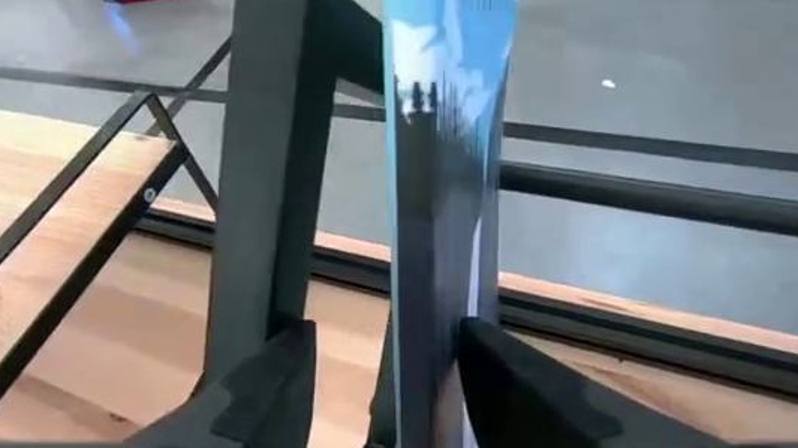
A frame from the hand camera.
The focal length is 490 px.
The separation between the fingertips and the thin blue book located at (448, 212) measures 3.5 cm.
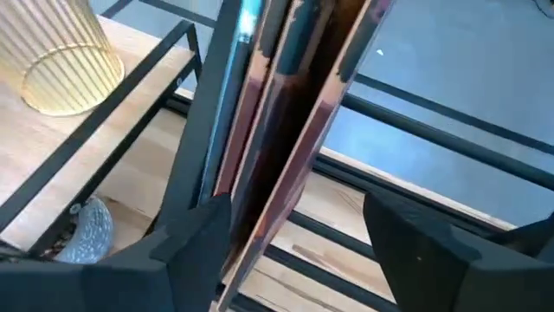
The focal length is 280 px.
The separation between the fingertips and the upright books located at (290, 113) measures 4.6 cm.
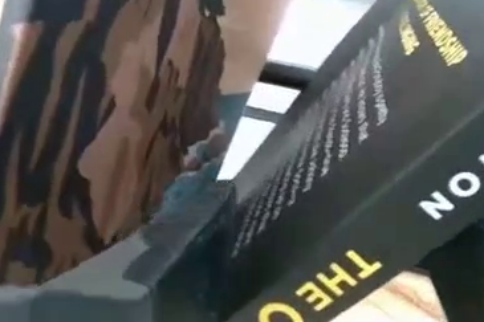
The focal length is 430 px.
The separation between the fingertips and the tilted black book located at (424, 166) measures 4.4 cm.
